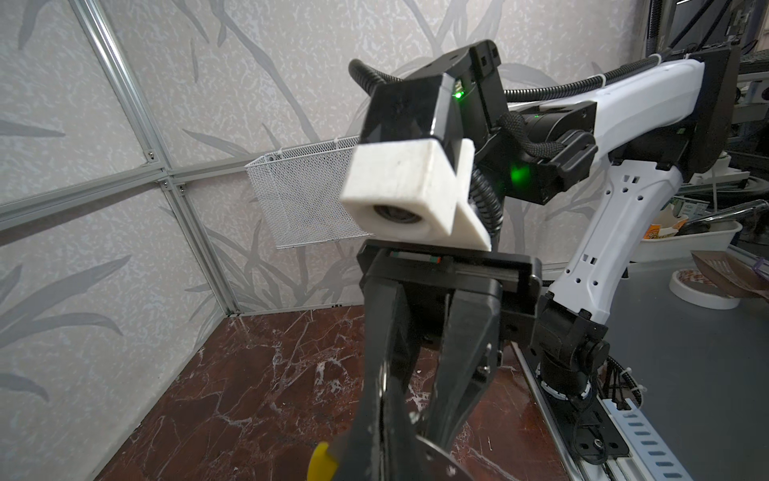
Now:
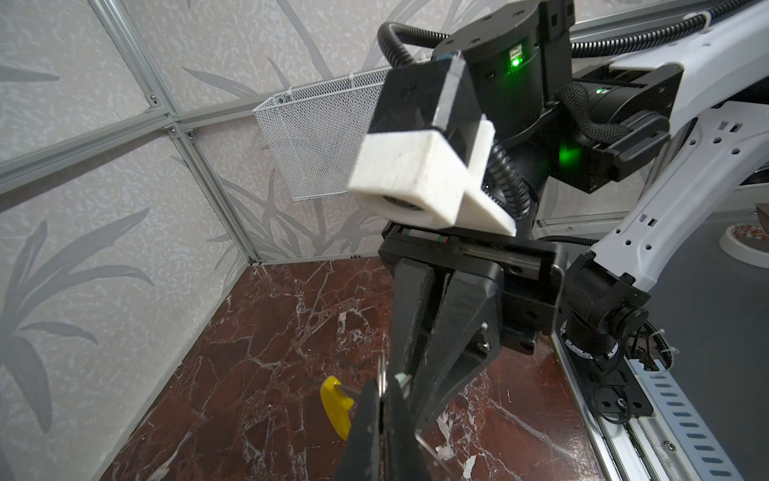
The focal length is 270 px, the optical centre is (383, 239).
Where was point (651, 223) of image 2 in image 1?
[593, 261]
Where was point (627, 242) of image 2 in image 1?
[577, 280]
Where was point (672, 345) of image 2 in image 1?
[639, 383]
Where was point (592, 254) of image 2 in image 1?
[551, 294]
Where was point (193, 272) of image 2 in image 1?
[166, 323]
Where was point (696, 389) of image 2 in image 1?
[666, 426]
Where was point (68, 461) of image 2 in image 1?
out of view
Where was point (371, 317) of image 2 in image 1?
[350, 366]
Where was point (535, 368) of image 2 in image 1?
[514, 413]
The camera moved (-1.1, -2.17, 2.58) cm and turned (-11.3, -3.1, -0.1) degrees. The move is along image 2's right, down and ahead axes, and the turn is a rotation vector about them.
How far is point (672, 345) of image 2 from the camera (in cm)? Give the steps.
Same point in image 1: (639, 383)
Lens distortion: small, but non-square pixels can throw off triangulation
Depth by eye ≈ 40.1 cm
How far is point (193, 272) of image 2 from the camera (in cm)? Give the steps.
Same point in image 1: (166, 323)
Lens distortion: small
Corrected for the turn = (166, 323) rotated by (11.3, 3.1, 0.1) degrees = (197, 265)
Disparity in y = 265 − 272 = -7 px, too small to triangulate
Depth by eye ≈ 64.6 cm
